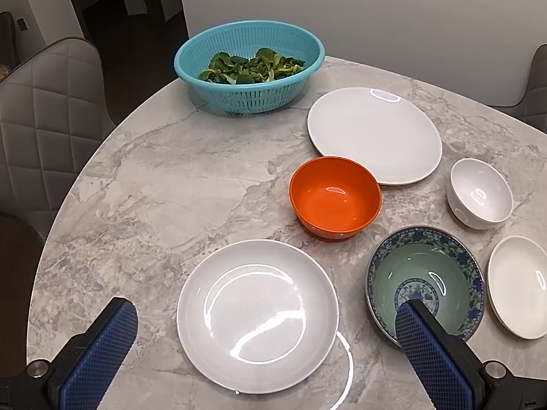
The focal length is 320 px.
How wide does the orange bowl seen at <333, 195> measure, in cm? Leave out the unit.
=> 12.5
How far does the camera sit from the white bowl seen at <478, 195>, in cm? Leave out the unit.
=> 47.6
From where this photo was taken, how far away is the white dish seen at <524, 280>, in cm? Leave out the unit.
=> 39.7
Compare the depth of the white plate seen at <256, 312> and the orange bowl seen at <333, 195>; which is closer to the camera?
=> white plate
